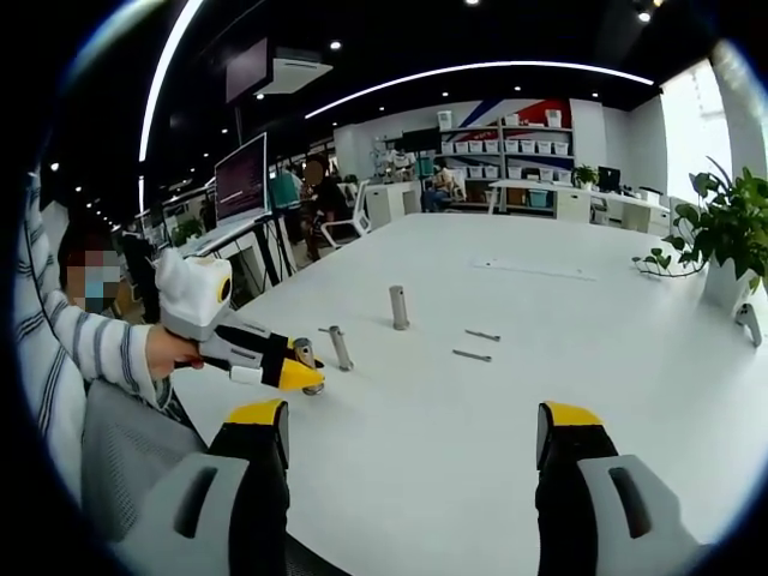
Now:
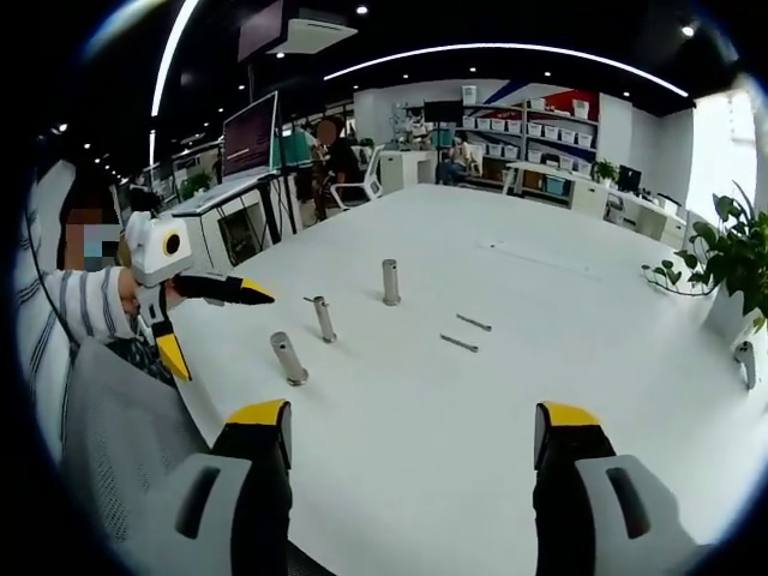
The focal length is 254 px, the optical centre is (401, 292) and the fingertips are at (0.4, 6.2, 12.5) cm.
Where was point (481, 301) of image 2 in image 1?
[485, 315]
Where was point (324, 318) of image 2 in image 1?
[340, 347]
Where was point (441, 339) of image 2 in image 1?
[452, 354]
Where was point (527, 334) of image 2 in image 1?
[532, 339]
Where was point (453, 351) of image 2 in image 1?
[465, 364]
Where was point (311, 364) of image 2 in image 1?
[329, 389]
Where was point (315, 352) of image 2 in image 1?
[332, 379]
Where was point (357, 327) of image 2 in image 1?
[371, 353]
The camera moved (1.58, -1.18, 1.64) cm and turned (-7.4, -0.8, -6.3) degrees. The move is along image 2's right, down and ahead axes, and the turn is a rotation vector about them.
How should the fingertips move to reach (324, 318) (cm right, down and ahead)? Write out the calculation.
Match in image 1: (340, 347)
Lens distortion: small
Corrected for the turn = (340, 347) rotated by (7.4, 0.8, 6.3) degrees = (341, 307)
Disparity in x = 341 - 324 = 17 px
Pixels from centre = 341 - 401 = -60 px
Depth = (focal length · move right - pixels from centre · move ahead) / disparity = (254 · 1.58 - (-60) · 1.64) / 17 = (401.32 - (-98.4)) / 17 = 499.72 / 17 = 29.4 cm
Right of the camera ≈ -9.3 cm
Down from the camera ≈ 3.1 cm
From the fingertips = (right, down, depth) - fingertips = (-9.3, 3.1, 29.4) - (0.4, 6.2, 12.5) = (-9.7, -3.1, 16.9) cm
Between the fingers? no
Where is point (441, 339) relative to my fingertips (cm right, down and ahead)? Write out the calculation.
Match in image 1: (452, 354)
Lens distortion: too large to triangulate
Depth by eye ≈ 30.6 cm
Right of the camera = (x - centre x) · depth / focal length = (441 - 401) · 30.6 / 254 = 4.8 cm
Down from the camera = (y - centre y) · depth / focal length = (339 - 292) · 30.6 / 254 = 5.7 cm
From the fingertips = (right, down, depth) - fingertips = (4.8, 5.7, 30.6) - (0.4, 6.2, 12.5) = (4.4, -0.5, 18.1) cm
Between the fingers? no
